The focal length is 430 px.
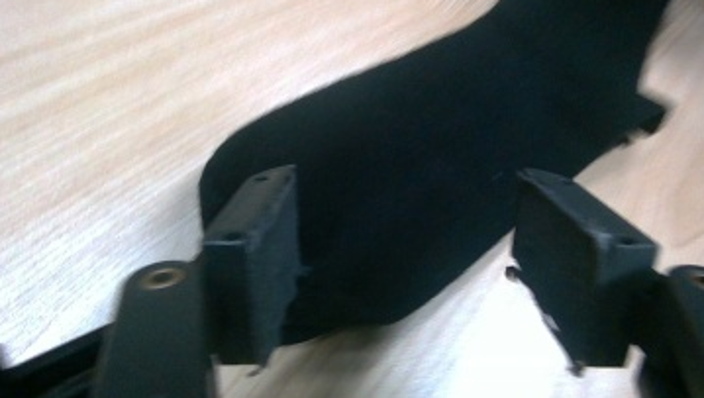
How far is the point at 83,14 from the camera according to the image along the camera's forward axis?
6.50 inches

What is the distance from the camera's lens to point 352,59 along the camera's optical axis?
0.585ft

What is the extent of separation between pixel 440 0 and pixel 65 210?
7.14 inches

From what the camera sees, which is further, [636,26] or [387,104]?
[636,26]

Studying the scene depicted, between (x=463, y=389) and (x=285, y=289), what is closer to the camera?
(x=285, y=289)

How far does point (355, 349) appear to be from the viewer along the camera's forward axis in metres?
0.127

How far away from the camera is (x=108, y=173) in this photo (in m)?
0.139

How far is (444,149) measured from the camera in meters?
0.157

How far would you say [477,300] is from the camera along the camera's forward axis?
0.140 m

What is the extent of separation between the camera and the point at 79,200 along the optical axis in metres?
0.133

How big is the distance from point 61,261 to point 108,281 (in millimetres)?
15

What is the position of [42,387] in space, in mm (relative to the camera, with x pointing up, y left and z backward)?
(-27, 44, -62)

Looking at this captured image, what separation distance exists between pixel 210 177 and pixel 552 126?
133mm

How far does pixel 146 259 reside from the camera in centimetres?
12.9

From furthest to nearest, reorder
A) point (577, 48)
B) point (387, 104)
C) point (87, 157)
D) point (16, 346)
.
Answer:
point (577, 48) > point (387, 104) > point (87, 157) > point (16, 346)

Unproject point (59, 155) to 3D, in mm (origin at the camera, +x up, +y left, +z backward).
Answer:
(14, 93, -139)

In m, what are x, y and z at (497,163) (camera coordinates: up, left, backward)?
(0.013, -0.055, -0.159)

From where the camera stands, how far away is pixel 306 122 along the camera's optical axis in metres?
0.150

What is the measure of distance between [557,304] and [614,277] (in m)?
0.016

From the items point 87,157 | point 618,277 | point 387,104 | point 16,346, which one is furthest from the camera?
point 387,104

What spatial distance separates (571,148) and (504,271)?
0.061m

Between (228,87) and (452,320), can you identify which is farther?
(228,87)
